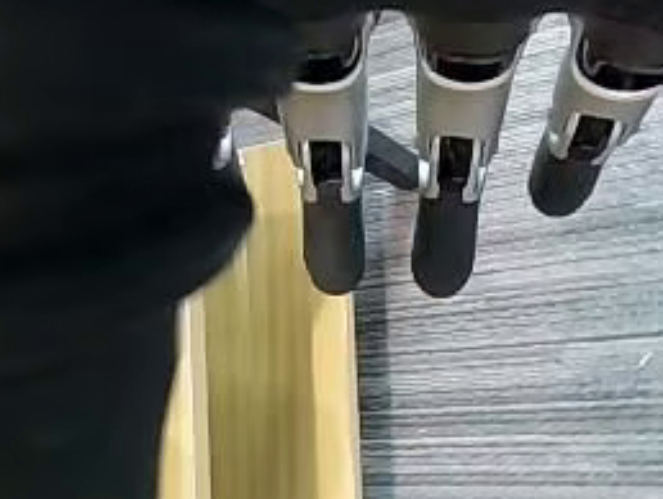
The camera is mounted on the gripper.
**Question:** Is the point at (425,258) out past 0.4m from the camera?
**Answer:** no

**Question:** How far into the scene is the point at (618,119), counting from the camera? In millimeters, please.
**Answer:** 132

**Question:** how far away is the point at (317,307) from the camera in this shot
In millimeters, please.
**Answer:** 564

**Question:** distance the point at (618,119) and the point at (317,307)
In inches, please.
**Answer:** 17.4

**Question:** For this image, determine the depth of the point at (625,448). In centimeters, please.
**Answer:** 54.2

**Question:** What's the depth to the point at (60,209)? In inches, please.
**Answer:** 2.0

